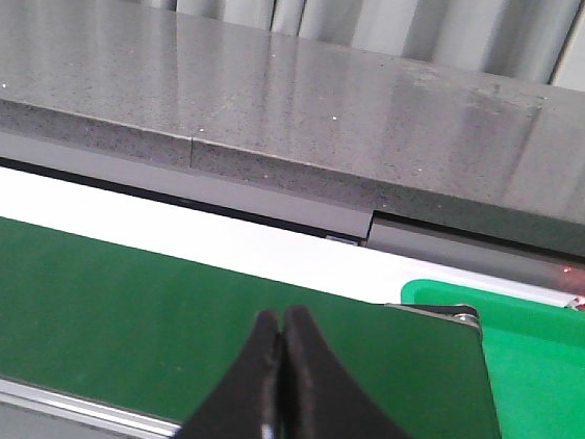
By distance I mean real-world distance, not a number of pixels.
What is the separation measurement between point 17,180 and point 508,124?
660mm

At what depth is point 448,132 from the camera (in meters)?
0.676

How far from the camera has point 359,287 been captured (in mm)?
519

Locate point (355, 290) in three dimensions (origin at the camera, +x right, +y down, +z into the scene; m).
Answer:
(0.063, 0.072, 0.515)

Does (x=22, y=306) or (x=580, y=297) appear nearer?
(x=22, y=306)

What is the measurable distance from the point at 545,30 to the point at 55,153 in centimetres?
82.4

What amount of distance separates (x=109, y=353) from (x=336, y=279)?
25.4 cm

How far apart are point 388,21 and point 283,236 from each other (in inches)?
20.97

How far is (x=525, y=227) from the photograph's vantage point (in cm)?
53.3

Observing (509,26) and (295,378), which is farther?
(509,26)

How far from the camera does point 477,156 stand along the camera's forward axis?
0.623 meters

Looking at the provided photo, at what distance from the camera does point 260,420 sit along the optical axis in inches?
2.81

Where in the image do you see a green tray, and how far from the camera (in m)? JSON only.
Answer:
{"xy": [545, 378], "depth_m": 0.454}

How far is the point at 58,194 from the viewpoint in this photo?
587 mm

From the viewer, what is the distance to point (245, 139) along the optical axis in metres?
0.566

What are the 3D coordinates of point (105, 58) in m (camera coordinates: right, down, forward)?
(-0.262, -0.226, 0.714)

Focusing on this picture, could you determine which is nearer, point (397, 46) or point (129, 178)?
point (129, 178)

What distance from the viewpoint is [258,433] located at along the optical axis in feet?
0.224
